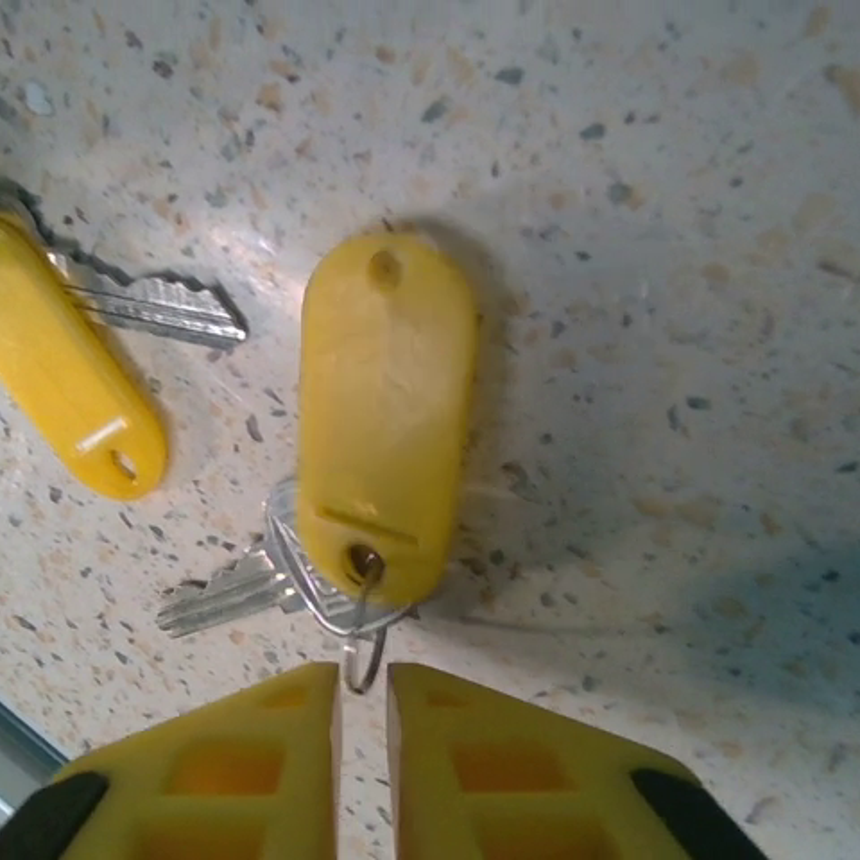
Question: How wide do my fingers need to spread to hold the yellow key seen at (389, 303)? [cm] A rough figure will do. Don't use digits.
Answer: two centimetres

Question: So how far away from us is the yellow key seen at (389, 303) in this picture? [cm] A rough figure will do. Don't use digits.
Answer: eight centimetres

